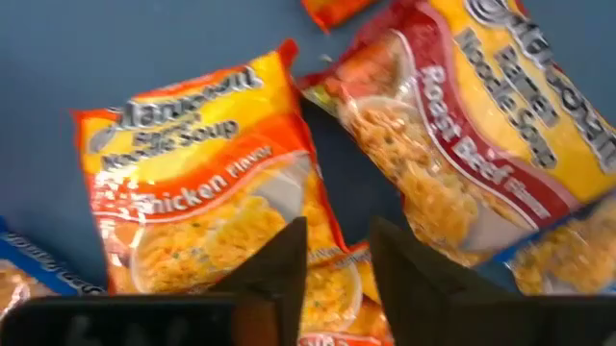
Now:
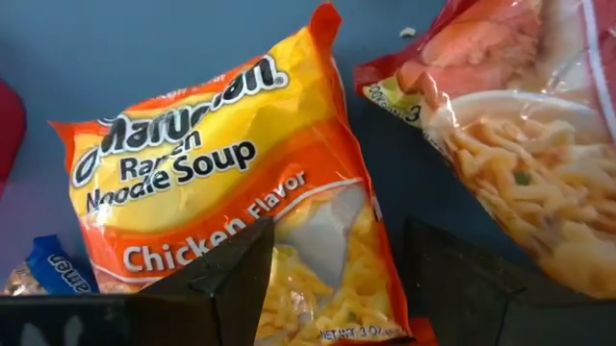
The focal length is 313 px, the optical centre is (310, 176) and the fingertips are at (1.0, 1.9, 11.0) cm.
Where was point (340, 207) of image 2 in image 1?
[296, 169]
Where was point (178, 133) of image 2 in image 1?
[179, 114]
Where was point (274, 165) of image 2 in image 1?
[249, 139]
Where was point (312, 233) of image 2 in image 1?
[277, 187]
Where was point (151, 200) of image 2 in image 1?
[160, 159]
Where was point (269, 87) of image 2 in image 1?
[250, 87]
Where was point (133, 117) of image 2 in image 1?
[140, 102]
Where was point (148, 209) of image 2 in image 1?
[157, 165]
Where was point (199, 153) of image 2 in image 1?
[198, 127]
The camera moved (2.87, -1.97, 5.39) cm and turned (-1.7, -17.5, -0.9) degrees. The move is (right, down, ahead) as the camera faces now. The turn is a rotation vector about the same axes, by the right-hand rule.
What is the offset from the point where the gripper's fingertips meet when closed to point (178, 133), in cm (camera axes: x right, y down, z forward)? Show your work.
In image 1: (179, 114)
Lens distortion: small
With the camera's turn undone = (179, 114) rotated by (1.7, 17.5, 0.9) degrees = (282, 108)
Parallax in x = 282 - 178 = 104 px
Pixels from centre = 282 - 310 = -28 px
Depth = (focal length * move right - pixels from centre * move ahead) / parallax = (313 * 2.87 - (-28) * 5.39) / 104 = (898.31 - (-150.92)) / 104 = 1049.23 / 104 = 10.1 cm
Right of the camera = (x - centre x) * depth / focal length = (178 - 310) * 10.1 / 313 = -4.3 cm
Down from the camera = (y - centre y) * depth / focal length = (133 - 176) * 10.1 / 313 = -1.4 cm
From the fingertips = (right, down, depth) - fingertips = (-4.3, -1.4, 10.1) - (1.0, 1.9, 11.0) = (-5.3, -3.3, -0.9) cm
Is that point where the fingertips would close? no
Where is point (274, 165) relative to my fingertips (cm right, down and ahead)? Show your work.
In image 1: (249, 139)
Lens distortion: small
With the camera's turn undone = (249, 139) rotated by (1.7, 17.5, 0.9) degrees = (346, 130)
Parallax in x = 346 - 274 = 72 px
Pixels from centre = 346 - 310 = 36 px
Depth = (focal length * move right - pixels from centre * move ahead) / parallax = (313 * 2.87 - 36 * 5.39) / 72 = (898.31 - 194.04) / 72 = 704.27 / 72 = 9.8 cm
Right of the camera = (x - centre x) * depth / focal length = (274 - 310) * 9.8 / 313 = -1.1 cm
Down from the camera = (y - centre y) * depth / focal length = (165 - 176) * 9.8 / 313 = -0.3 cm
From the fingertips = (right, down, depth) - fingertips = (-1.1, -0.3, 9.8) - (1.0, 1.9, 11.0) = (-2.1, -2.2, -1.2) cm
Is that point where the fingertips would close? no
